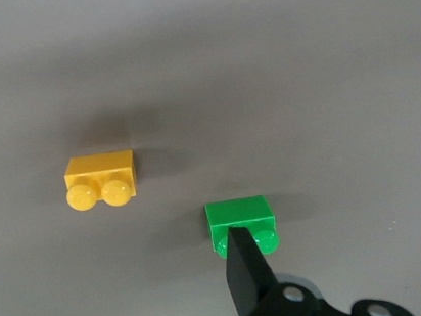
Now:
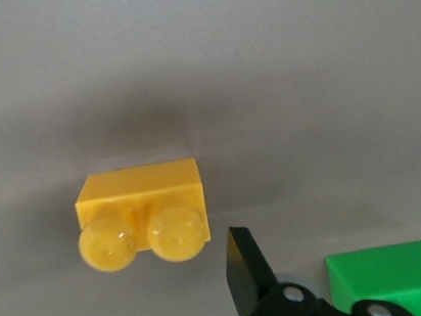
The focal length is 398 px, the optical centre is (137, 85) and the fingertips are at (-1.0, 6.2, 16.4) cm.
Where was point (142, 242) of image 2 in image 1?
[99, 196]
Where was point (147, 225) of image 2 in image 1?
[102, 188]
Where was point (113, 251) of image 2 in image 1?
[84, 200]
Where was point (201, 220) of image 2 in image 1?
[129, 186]
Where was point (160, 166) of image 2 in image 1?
[112, 154]
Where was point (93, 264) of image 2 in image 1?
[73, 206]
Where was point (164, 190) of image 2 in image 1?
[112, 170]
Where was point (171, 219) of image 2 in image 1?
[113, 186]
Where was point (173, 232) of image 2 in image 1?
[114, 192]
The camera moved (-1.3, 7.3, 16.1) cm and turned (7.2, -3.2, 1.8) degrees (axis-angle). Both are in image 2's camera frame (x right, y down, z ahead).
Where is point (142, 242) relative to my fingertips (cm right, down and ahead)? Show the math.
Match in image 1: (99, 196)
Lens distortion: small
Corrected for the turn = (99, 196) rotated by (-7.2, 3.2, -1.8) degrees = (125, 253)
Disparity in x = 125 - 142 = -17 px
Pixels from centre = 125 - 137 = -12 px
Depth = (focal length · move right - pixels from centre · move ahead) / disparity = (398 · (-1.3) - (-12) · 16.1) / (-17) = (-517.4 - (-193.2)) / (-17) = -324.2 / (-17) = 19.1 cm
Right of the camera = (x - centre x) · depth / focal length = (142 - 137) · 19.1 / 398 = 0.2 cm
Down from the camera = (y - centre y) · depth / focal length = (242 - 85) · 19.1 / 398 = 7.5 cm
Offset = (right, down, depth) - fingertips = (0.2, 7.5, 19.1) - (-1.0, 6.2, 16.4) = (1.2, 1.3, 2.7) cm
Would the fingertips close on that exact spot? no
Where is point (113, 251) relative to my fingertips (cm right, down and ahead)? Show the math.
Match in image 1: (84, 200)
Lens distortion: small
Corrected for the turn = (84, 200) rotated by (-7.2, 3.2, -1.8) degrees = (109, 257)
Disparity in y = 257 - 251 = 6 px, too small to triangulate
Depth ≈ 17.4 cm
Right of the camera = (x - centre x) · depth / focal length = (113 - 137) · 17.4 / 398 = -1.0 cm
Down from the camera = (y - centre y) · depth / focal length = (251 - 85) · 17.4 / 398 = 7.3 cm
Offset = (right, down, depth) - fingertips = (-1.0, 7.3, 17.4) - (-1.0, 6.2, 16.4) = (0.0, 1.1, 1.0) cm
Would the fingertips close on that exact spot? maybe
